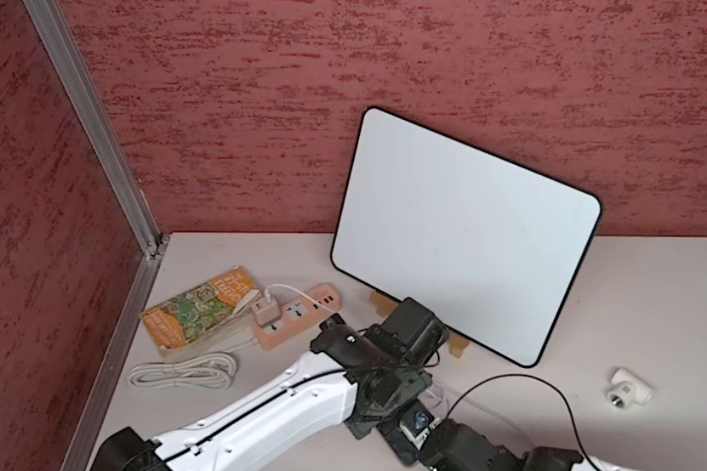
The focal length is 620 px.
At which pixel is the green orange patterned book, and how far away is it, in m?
(217, 314), 1.076 m
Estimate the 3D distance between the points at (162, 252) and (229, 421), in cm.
84.0
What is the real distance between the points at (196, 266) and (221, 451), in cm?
76.9
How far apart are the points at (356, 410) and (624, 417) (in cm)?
55.6
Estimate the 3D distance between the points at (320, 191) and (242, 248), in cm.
19.7
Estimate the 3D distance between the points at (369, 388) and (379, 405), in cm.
3.3
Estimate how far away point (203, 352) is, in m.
1.048
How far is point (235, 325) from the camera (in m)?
1.055
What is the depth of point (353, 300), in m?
1.113
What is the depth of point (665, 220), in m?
1.237
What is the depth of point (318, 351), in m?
0.588
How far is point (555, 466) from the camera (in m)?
0.599
